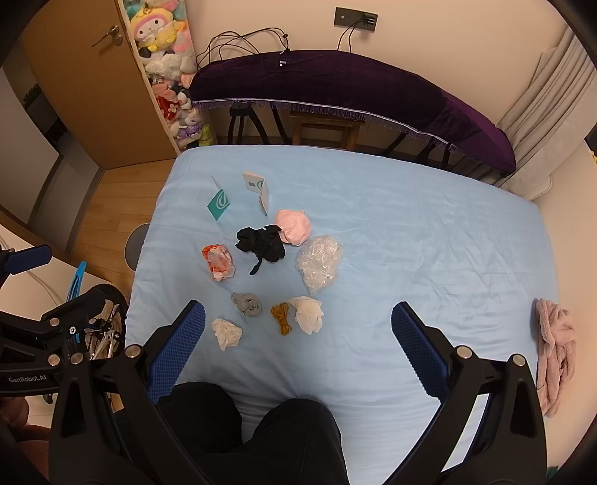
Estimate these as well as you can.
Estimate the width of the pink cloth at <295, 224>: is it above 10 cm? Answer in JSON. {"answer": false}
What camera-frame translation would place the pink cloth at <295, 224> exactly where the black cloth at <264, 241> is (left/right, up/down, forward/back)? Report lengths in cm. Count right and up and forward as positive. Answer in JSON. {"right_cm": -6.6, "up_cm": -3.9, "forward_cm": -4.3}
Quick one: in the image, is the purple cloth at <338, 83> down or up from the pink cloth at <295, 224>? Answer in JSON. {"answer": "up"}
